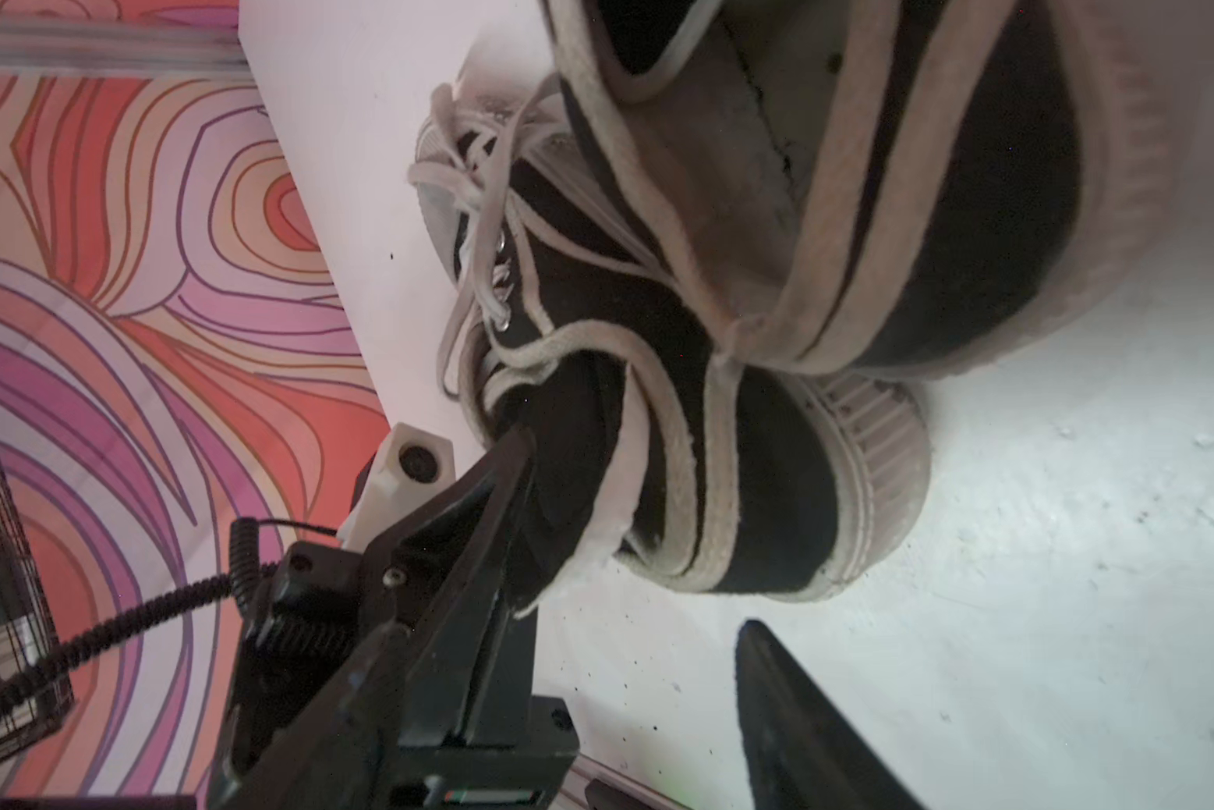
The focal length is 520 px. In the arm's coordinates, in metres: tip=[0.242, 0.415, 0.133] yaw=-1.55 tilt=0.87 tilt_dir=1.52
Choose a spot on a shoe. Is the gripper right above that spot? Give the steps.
Shoe: at (866, 114)
Spot straight below the gripper: (734, 529)
Gap right in the picture ≈ 0.012 m
Gap up in the picture ≈ 0.084 m
Picture right, in the arm's axes = (cos(yaw), sin(yaw)) = (cos(-1.55), sin(-1.55)) = (0.021, -1.000)
Picture up, in the arm's axes = (-sin(yaw), cos(yaw)) = (1.000, 0.021)
Move = gap right · picture right + gap up · picture up = 0.012 · (0.021, -1.000) + 0.084 · (1.000, 0.021) = (0.084, -0.010) m
New position = tip + move = (0.242, 0.415) + (0.084, -0.010) = (0.326, 0.405) m
Length of the move = √(0.084² + (-0.010)²) = 0.085 m
Lined up (within 0.02 m)? 0.085 ≥ 0.02, so no
